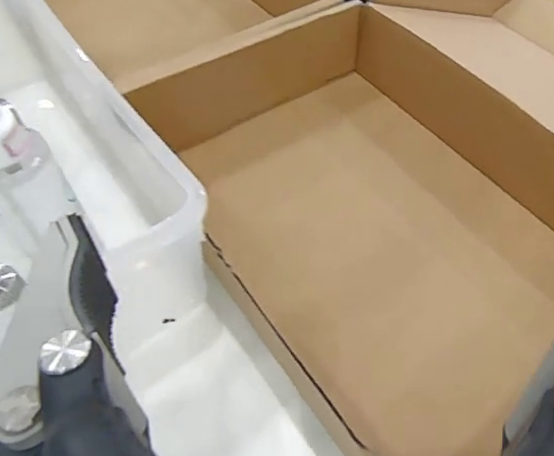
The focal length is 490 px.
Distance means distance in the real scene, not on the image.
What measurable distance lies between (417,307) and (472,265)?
0.051 meters

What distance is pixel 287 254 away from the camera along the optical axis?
0.328 m

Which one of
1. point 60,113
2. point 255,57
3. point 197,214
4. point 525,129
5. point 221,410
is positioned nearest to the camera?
point 197,214

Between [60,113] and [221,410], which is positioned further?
[60,113]

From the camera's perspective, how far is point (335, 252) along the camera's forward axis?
32.6cm

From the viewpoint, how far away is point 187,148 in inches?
15.22

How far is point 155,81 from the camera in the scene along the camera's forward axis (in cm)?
33.5

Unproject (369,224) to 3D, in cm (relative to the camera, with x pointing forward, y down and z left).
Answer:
(33.7, -0.2, -6.3)

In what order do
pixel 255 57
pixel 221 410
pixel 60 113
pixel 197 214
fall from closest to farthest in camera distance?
pixel 197 214 → pixel 221 410 → pixel 255 57 → pixel 60 113

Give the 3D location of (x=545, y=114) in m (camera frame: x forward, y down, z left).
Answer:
(0.307, -0.078, -0.184)

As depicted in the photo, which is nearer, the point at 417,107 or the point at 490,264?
the point at 490,264

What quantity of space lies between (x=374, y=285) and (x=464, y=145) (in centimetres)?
14.1

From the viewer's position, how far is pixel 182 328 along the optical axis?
306 millimetres

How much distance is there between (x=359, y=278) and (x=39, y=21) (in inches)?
10.96

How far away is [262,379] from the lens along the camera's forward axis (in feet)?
0.932

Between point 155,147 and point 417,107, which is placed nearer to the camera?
point 155,147

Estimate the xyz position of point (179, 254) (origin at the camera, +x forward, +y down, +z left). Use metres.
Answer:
(0.248, 0.012, 0.047)

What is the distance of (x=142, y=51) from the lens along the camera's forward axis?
0.463m

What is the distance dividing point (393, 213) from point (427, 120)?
9.6 cm

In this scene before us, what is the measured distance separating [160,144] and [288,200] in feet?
0.392

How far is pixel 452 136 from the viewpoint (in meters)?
0.366

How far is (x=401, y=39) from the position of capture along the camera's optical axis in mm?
367

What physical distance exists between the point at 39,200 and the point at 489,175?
29.6 cm
